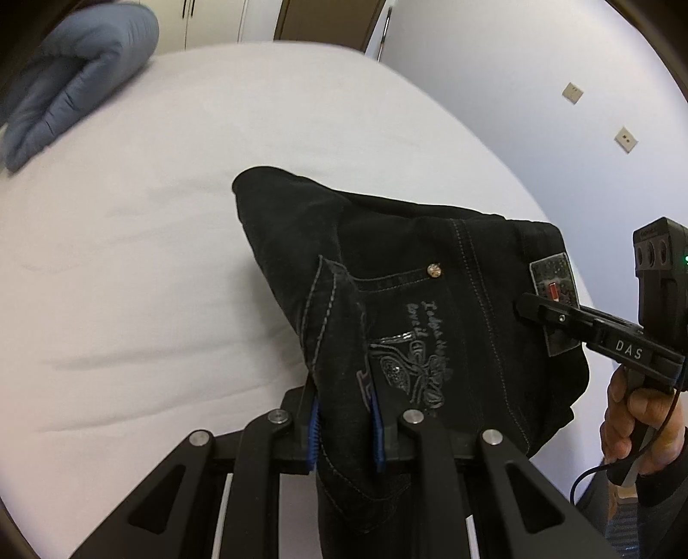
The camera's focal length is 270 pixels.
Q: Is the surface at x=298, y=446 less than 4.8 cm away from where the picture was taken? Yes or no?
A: No
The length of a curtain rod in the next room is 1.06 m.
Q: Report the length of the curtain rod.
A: 1.06 m
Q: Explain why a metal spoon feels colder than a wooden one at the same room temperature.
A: Metal conducts heat away from your hand faster than wood does.
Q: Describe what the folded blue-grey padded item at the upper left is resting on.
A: It is resting on the white-covered surface.
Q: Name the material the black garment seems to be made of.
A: The black garment seems to be made of denim or a similar sturdy cotton fabric.
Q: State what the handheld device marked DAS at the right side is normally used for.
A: It is a gripper used for grasping and holding objects.
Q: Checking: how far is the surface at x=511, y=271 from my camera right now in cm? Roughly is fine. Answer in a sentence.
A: The surface at x=511, y=271 is at a depth of 18 cm.
